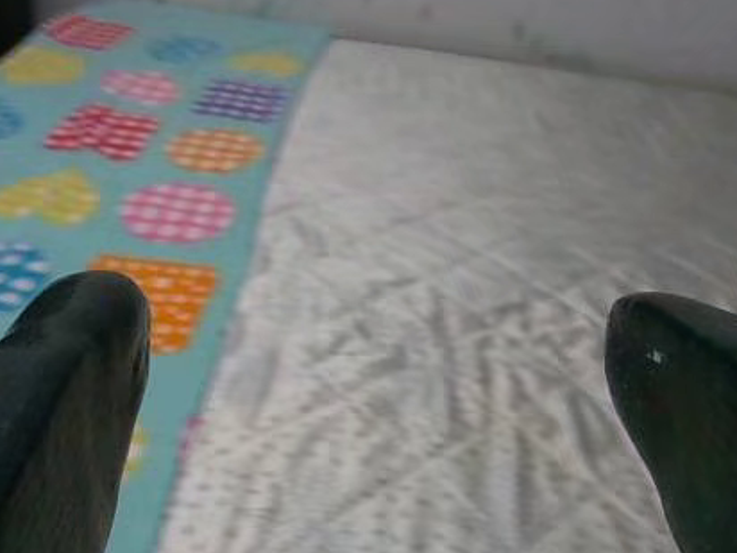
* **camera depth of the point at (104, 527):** 8 cm
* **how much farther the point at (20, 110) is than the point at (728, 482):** 89 cm
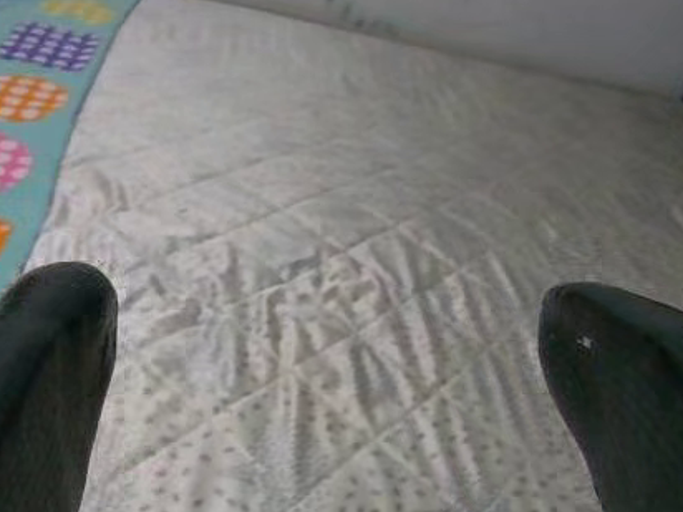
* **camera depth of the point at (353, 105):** 110 cm
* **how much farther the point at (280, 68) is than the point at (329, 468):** 61 cm
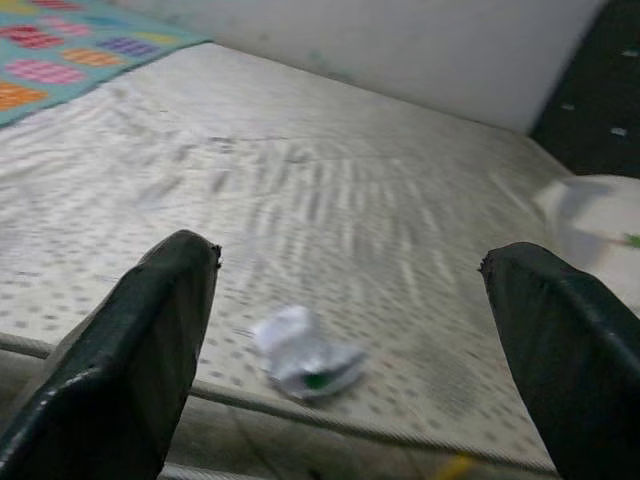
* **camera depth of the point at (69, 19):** 112 cm
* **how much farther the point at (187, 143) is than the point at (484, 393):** 30 cm
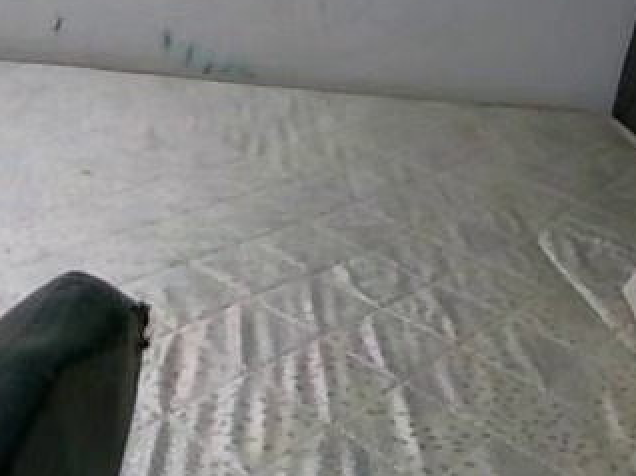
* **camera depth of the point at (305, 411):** 70 cm
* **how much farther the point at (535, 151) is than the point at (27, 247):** 43 cm
